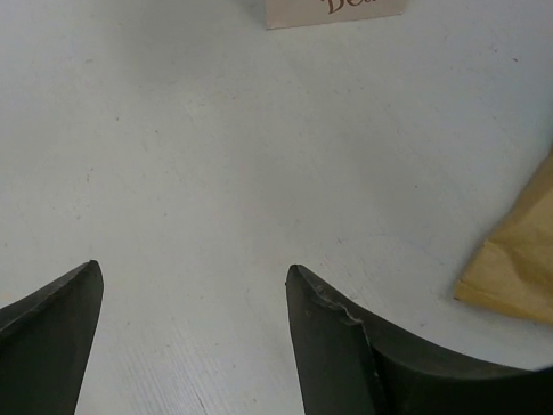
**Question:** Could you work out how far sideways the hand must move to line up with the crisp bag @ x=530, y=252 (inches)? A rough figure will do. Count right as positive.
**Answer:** 8

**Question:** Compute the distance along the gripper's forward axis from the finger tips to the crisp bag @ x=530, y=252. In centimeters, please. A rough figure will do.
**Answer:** 8

